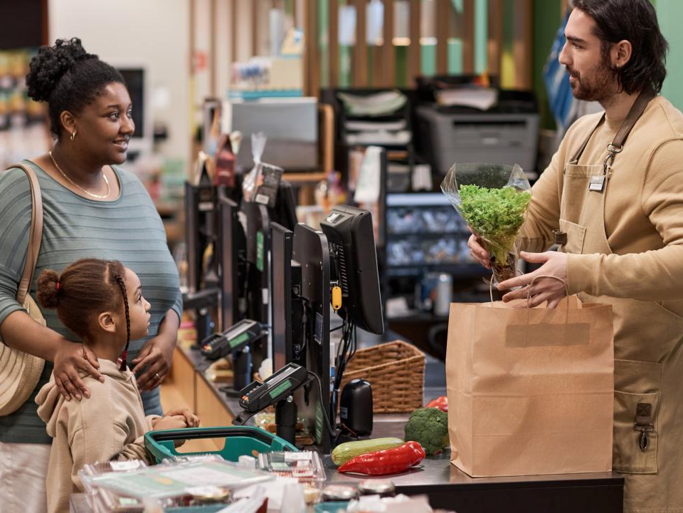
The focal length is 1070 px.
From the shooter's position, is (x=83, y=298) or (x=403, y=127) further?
(x=403, y=127)

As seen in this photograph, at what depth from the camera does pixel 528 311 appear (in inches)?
86.6

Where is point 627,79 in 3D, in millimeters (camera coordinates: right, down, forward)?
(619, -382, 2329)

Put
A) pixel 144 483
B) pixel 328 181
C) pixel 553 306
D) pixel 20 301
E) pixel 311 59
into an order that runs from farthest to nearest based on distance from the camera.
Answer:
pixel 311 59 > pixel 328 181 > pixel 20 301 > pixel 553 306 > pixel 144 483

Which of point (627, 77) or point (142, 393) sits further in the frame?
point (142, 393)

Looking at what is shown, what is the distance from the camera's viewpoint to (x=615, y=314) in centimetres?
234

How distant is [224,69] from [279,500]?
824cm

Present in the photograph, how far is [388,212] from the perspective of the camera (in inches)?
229

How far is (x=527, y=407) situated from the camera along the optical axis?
226 centimetres

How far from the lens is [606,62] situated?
2.33 meters

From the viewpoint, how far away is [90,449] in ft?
7.42

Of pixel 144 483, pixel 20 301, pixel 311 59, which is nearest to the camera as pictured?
pixel 144 483

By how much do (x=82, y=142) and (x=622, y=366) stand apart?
55.8 inches

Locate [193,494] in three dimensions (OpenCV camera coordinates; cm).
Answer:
(-23, 38, 169)

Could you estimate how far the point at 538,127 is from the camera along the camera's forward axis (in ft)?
19.4

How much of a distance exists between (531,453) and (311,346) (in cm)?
69

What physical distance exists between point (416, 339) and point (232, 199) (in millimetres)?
1985

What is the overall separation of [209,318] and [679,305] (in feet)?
7.09

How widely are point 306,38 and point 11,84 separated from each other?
4517 mm

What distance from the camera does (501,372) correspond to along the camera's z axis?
2.23 metres

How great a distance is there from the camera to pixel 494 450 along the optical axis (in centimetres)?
226

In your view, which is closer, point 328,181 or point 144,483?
point 144,483

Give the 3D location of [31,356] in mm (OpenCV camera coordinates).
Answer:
(-749, 242, 2579)
